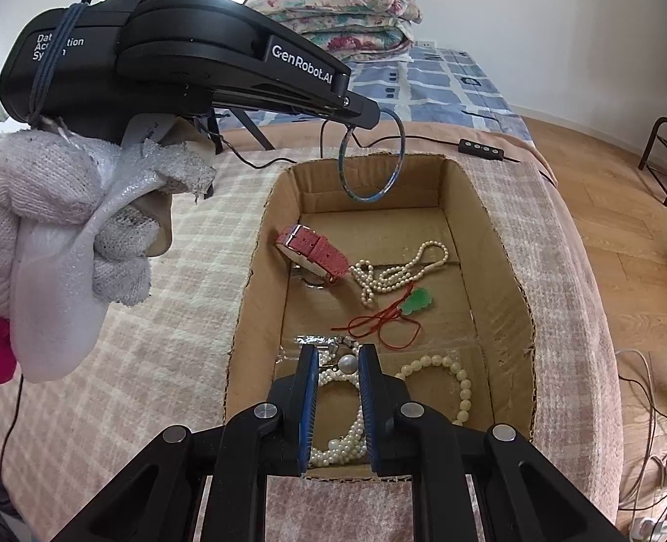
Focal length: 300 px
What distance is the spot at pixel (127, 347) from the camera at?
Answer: 24.1 centimeters.
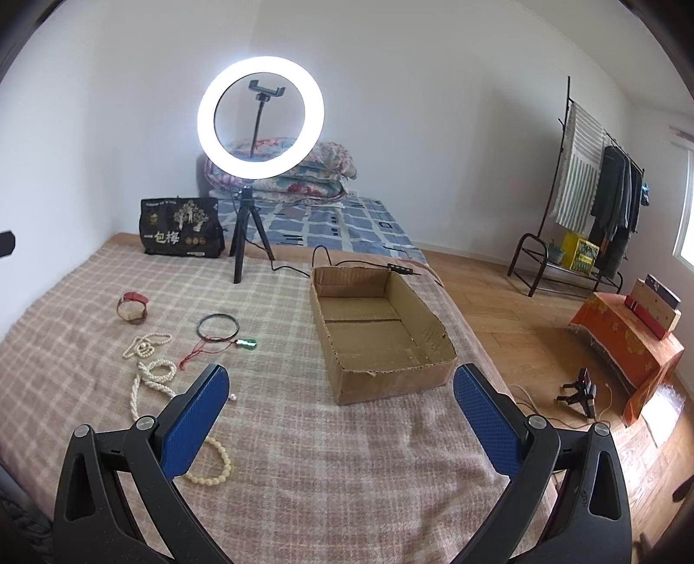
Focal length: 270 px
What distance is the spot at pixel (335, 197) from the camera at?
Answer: 125.2 centimeters.
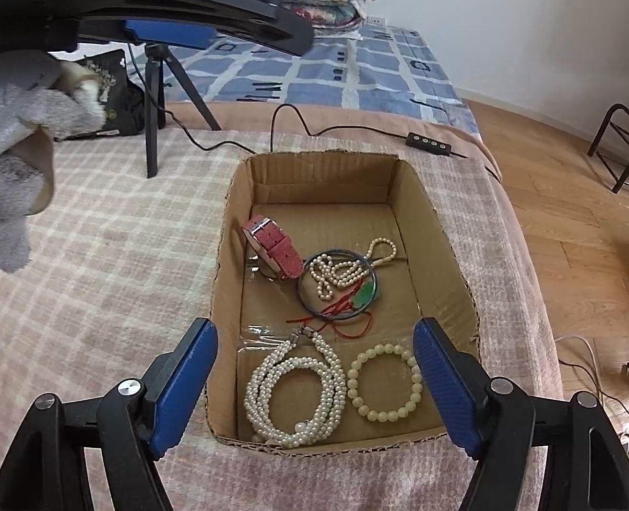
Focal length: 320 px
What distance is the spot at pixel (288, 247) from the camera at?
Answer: 24.3 centimeters.
